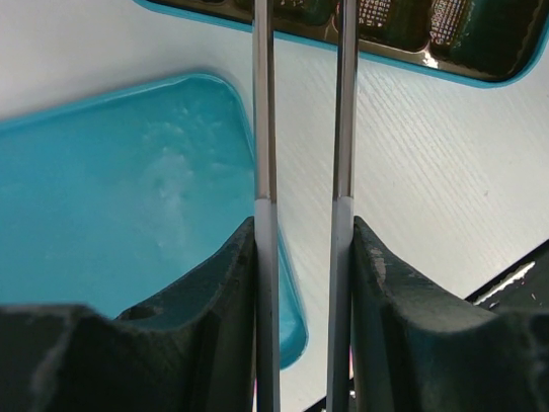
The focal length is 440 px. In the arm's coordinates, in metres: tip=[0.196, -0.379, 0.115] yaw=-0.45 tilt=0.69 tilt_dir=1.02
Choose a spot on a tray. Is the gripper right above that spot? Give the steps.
Tray: at (69, 203)
Where the gripper would land: (292, 167)
Gap right in the picture: about -0.125 m
Gap up in the picture: about -0.018 m
Picture right, in the arm's axes = (cos(yaw), sin(yaw)) = (cos(-0.45), sin(-0.45)) = (0.900, -0.435)
Picture up, in the arm's axes = (-sin(yaw), cos(yaw)) = (0.435, 0.900)
Move = gap right * picture right + gap up * picture up = -0.125 * (0.900, -0.435) + (-0.018) * (0.435, 0.900) = (-0.120, 0.038) m
Target = tip + move = (0.196, -0.379) + (-0.120, 0.038) = (0.076, -0.341) m
Distance to move = sqrt((-0.120)^2 + 0.038^2) = 0.126 m
Lined up (within 0.02 m)? 0.126 >= 0.02, so no
